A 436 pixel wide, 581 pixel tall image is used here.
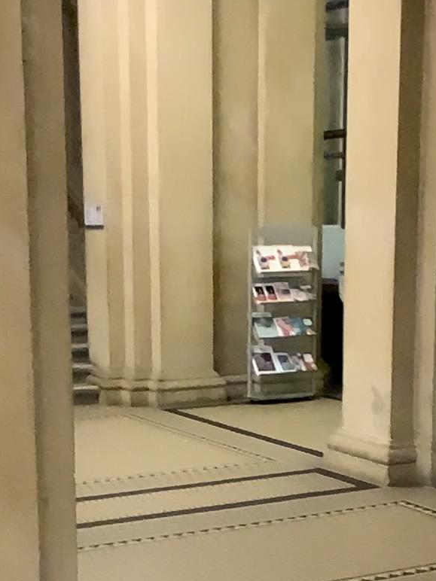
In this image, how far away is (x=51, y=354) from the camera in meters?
3.48

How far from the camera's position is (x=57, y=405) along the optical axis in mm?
3515

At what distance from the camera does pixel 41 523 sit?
11.3 feet

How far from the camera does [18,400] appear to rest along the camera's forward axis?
3.35m
